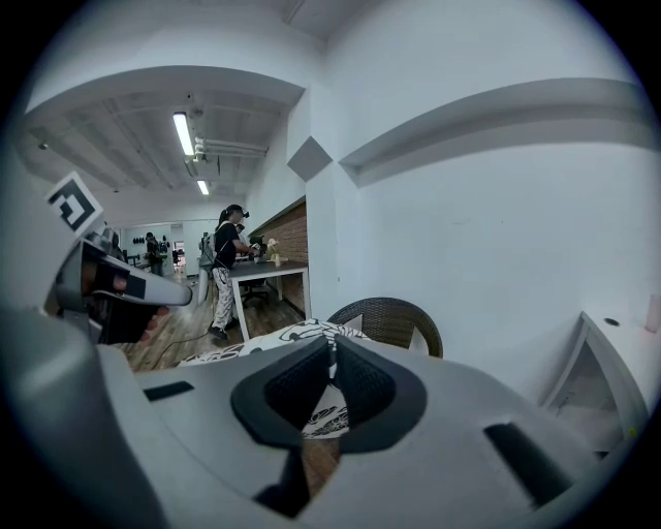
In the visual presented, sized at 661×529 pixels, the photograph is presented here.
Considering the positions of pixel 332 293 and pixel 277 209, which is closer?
pixel 332 293

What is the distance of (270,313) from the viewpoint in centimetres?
213.0

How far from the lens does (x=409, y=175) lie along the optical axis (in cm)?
66.9

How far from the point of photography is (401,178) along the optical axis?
710 mm

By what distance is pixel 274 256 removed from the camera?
5.288ft

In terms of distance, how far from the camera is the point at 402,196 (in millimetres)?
722

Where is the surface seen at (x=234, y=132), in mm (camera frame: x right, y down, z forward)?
(-1791, -2346, 2098)

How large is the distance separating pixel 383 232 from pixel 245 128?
10.171ft

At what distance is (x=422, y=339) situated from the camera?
0.649 metres

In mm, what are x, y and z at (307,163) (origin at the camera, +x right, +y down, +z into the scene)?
(-177, -677, 982)

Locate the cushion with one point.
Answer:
(294,336)

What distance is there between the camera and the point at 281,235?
241.9cm

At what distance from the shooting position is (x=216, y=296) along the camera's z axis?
2830 mm

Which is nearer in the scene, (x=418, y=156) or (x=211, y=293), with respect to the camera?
(x=418, y=156)

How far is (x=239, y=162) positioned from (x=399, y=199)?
4.119 m

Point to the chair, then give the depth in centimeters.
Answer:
(395, 314), 73.6 centimeters

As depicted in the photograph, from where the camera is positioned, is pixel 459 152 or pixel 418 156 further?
pixel 418 156

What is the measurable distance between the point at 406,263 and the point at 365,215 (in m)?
0.397

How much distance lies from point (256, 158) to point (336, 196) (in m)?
3.484
